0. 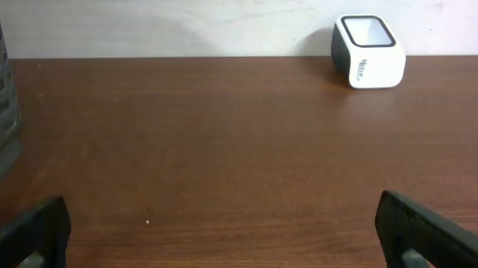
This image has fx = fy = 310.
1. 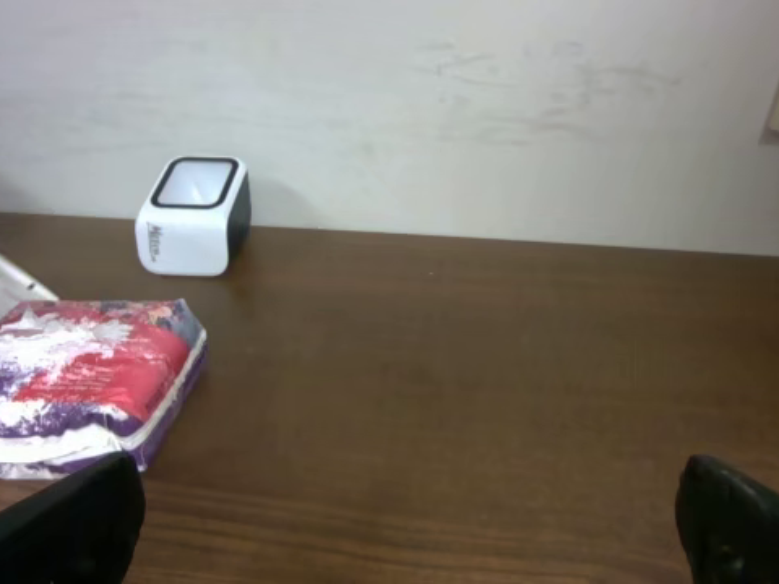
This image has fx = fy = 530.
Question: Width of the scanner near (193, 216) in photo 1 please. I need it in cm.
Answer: 11.3

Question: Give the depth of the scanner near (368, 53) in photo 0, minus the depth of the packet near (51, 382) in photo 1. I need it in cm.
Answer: 20.0

